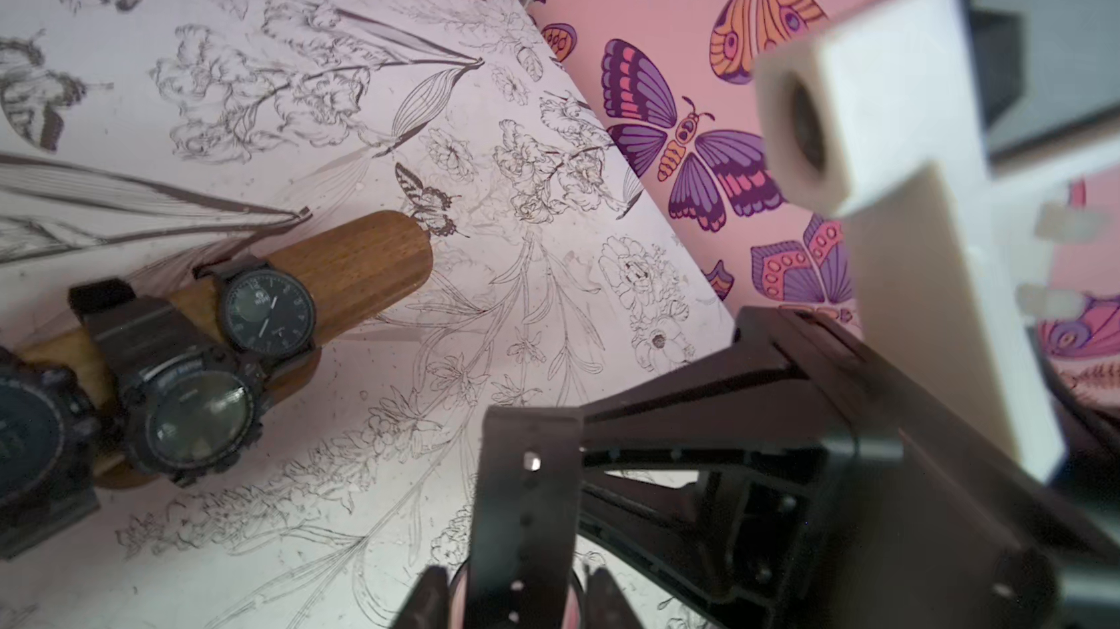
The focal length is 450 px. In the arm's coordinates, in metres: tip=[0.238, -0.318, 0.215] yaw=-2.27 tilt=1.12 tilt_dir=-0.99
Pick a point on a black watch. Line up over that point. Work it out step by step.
Black watch: pixel (1, 425)
Going straight down, the gripper lands at: (520, 592)
Gap right in the picture: about -0.129 m
Gap up in the picture: about 0.047 m
Picture right, in the arm's axes = (cos(yaw), sin(yaw)) = (cos(-2.27), sin(-2.27)) = (-0.644, -0.765)
Picture up, in the arm's axes = (-sin(yaw), cos(yaw)) = (0.765, -0.644)
Move = gap right * picture right + gap up * picture up = -0.129 * (-0.644, -0.765) + 0.047 * (0.765, -0.644) = (0.119, 0.068) m
New position = tip + move = (0.238, -0.318) + (0.119, 0.068) = (0.357, -0.250) m
Length of the move = sqrt(0.119^2 + 0.068^2) = 0.137 m
Lined up before the move (within 0.02 m)? 0.137 >= 0.02, so no
